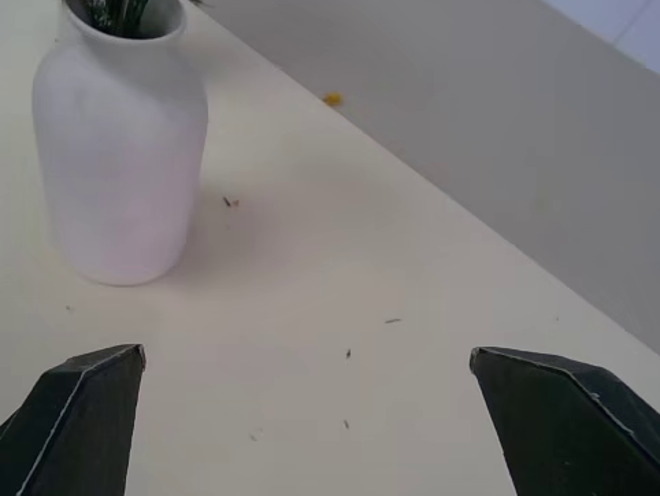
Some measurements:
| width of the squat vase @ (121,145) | 3.0 inches |
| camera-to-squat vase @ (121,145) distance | 8.9 inches |
